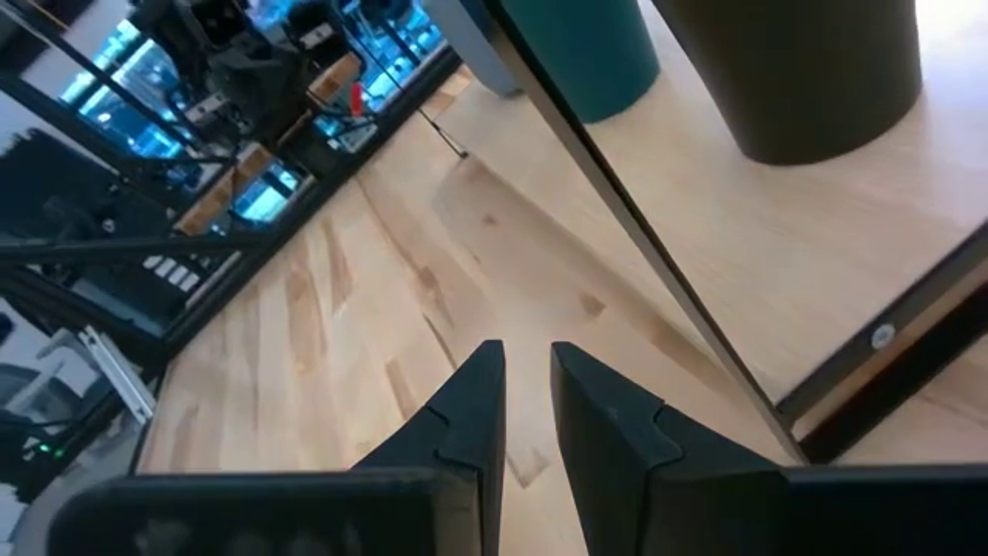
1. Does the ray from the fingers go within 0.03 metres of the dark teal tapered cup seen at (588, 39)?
no
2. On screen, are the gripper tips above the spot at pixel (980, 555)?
Yes.
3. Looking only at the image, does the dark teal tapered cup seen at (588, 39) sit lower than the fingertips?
No.
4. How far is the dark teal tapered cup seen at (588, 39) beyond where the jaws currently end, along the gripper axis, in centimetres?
Around 17.1 centimetres forward.
